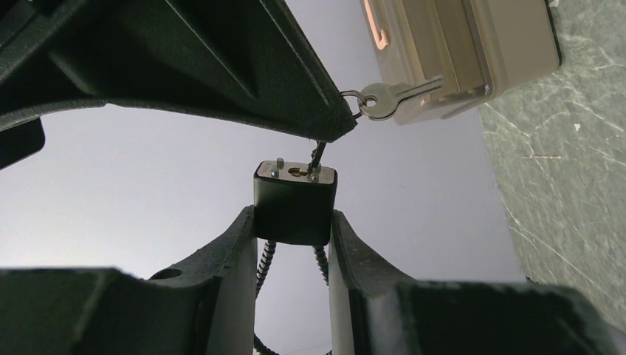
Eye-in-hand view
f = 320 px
If the gripper fingers can only open to 0.07 m, is the lock narrow enough to fit between them? Answer yes or no.
Yes.
To get to the silver key, what vertical direction in the photo does the lock need to move in?
Up.
